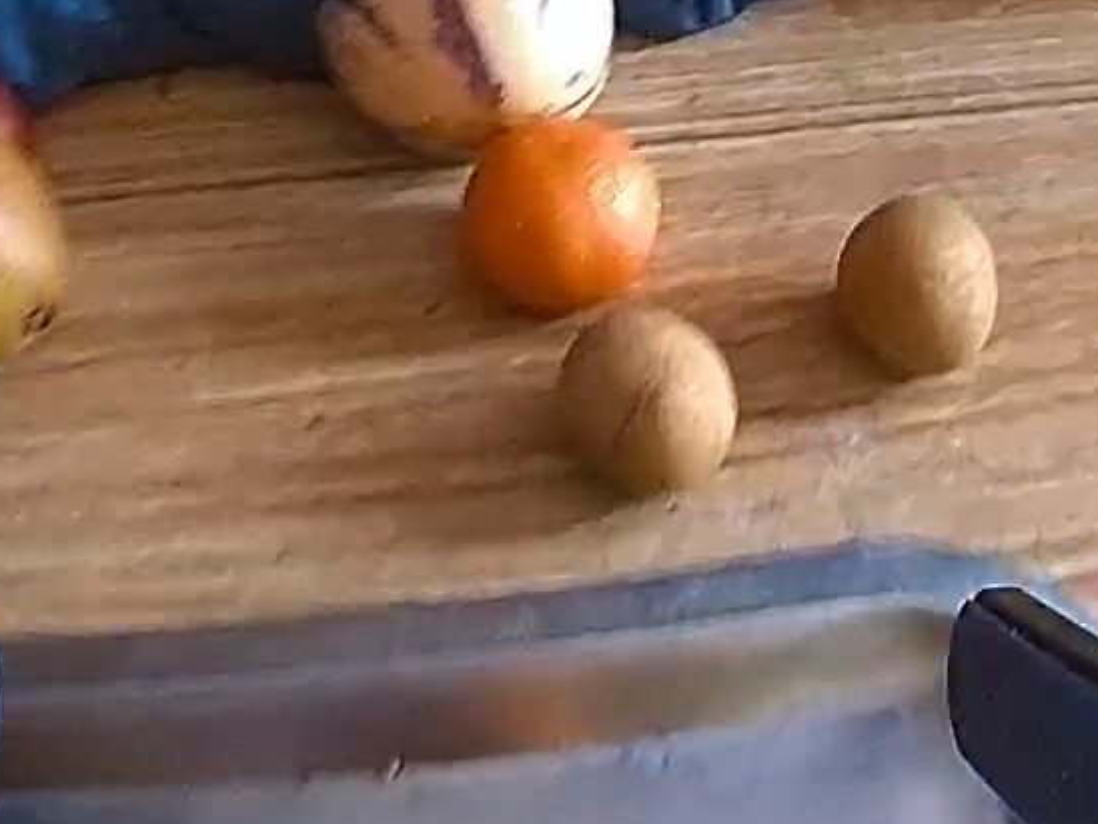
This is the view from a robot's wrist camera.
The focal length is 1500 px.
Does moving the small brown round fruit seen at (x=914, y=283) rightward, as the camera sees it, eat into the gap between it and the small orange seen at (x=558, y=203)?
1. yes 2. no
2
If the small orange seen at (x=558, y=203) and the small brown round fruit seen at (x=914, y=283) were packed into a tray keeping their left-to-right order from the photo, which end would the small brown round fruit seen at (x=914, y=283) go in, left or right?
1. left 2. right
2
